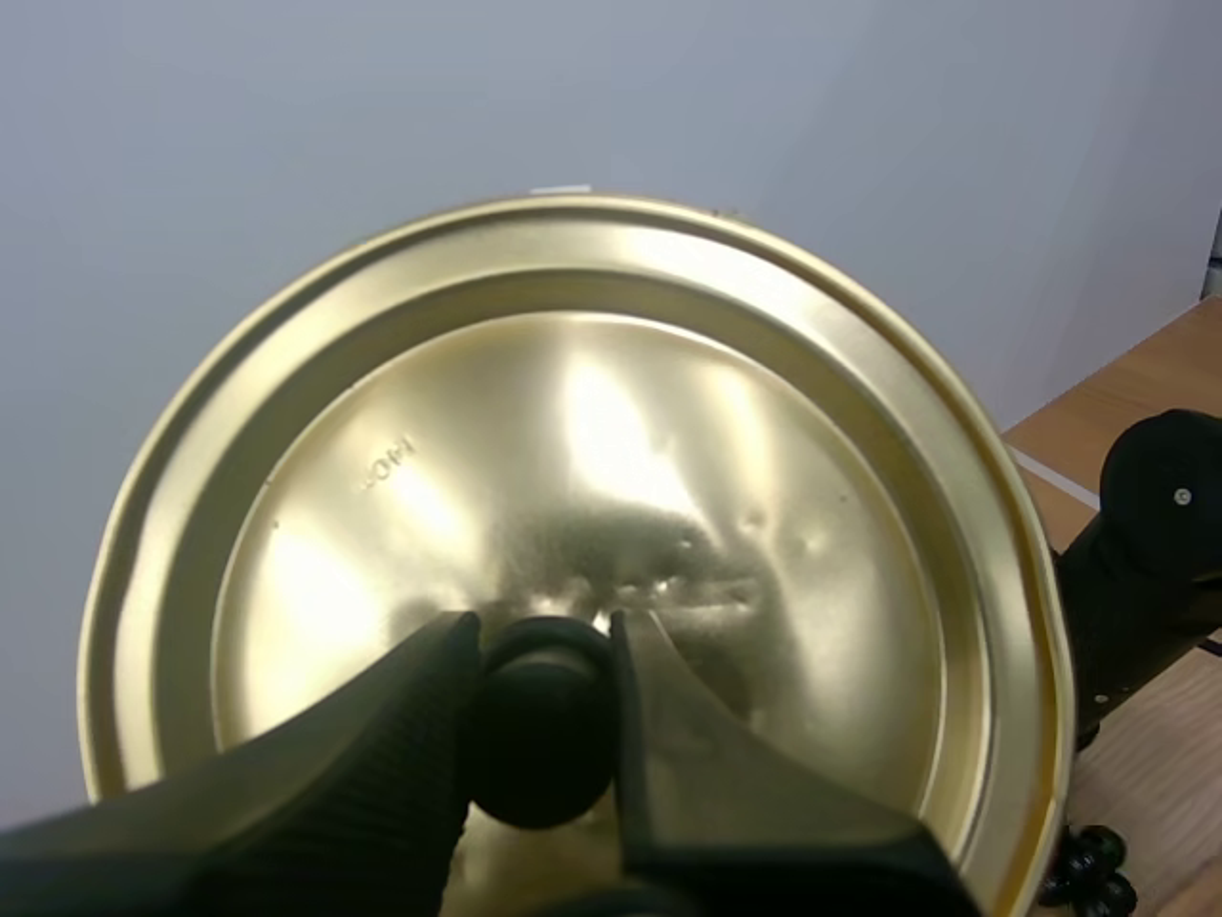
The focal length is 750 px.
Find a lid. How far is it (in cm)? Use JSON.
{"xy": [583, 405], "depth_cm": 13.7}
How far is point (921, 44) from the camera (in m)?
0.41
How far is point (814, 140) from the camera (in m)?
0.41
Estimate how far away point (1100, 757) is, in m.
0.43
